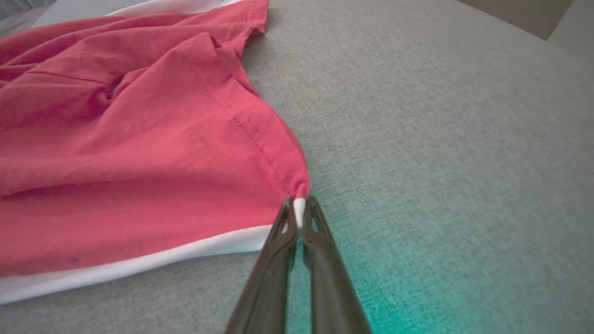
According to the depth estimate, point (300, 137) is 5.2 inches from the camera.
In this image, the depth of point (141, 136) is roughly 4.8 inches.
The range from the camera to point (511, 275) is 3.8 inches.
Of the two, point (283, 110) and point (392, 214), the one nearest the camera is point (392, 214).
